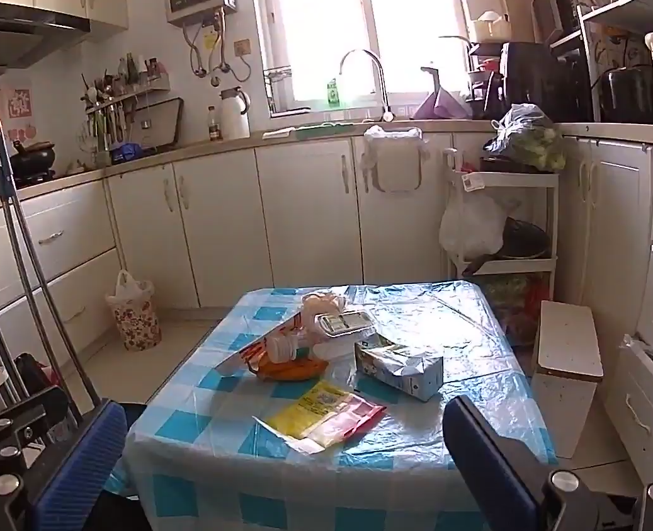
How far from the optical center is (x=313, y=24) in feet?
5.865

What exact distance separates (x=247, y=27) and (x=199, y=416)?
6.574ft

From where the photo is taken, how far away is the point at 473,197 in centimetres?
113.8

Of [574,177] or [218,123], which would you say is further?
[218,123]

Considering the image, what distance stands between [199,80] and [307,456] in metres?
2.050

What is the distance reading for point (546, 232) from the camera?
4.230ft

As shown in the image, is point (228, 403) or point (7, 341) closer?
point (228, 403)

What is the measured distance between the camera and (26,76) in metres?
1.474

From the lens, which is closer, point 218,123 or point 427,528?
point 427,528

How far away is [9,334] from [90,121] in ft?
4.677

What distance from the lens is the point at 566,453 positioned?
763 mm

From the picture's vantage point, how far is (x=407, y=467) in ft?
1.128

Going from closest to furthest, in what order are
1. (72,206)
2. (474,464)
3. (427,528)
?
(474,464) → (427,528) → (72,206)

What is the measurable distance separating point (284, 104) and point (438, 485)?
6.519 feet

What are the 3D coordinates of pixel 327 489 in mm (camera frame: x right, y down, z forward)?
(6, 228, 351)

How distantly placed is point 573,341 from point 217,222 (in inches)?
53.55

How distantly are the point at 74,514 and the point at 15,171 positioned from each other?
1847mm

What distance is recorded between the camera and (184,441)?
393mm

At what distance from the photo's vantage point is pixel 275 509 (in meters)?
0.371

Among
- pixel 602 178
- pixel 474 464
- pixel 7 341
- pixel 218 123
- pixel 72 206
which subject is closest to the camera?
pixel 474 464

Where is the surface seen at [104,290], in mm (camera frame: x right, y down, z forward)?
(-1004, 103, 1553)

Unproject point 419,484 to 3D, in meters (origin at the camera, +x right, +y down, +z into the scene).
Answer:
(0.099, 0.214, 0.334)

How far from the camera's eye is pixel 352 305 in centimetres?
74.1
